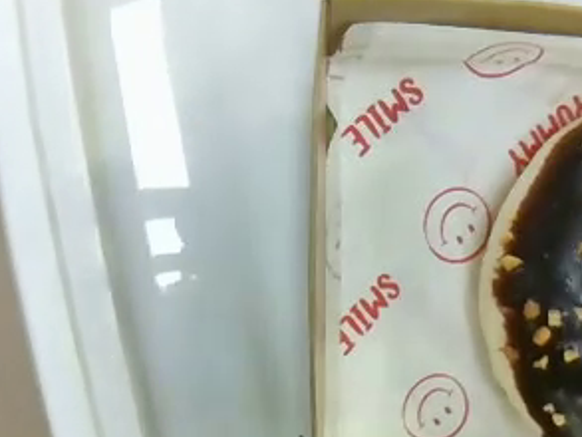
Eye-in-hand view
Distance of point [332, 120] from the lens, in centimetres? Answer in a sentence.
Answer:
As far as I can tell, point [332, 120] is 16.1 cm from the camera.
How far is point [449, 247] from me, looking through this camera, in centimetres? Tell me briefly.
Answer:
The depth of point [449, 247] is 16.0 cm.
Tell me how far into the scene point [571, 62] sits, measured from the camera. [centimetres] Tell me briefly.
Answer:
The camera is separated from point [571, 62] by 15.8 cm.
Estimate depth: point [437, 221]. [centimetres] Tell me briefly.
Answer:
In camera coordinates, point [437, 221] has a depth of 15.9 cm.
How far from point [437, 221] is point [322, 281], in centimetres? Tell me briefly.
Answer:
Point [322, 281] and point [437, 221] sit about 2.9 cm from each other.
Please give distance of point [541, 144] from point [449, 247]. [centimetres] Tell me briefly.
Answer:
From point [541, 144] to point [449, 247] it is 3.2 cm.
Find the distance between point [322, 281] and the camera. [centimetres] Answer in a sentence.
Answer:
The estimated depth of point [322, 281] from the camera is 16.1 cm.
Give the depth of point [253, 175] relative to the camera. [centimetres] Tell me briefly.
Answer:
Looking through the camera, point [253, 175] is about 16.6 cm away.
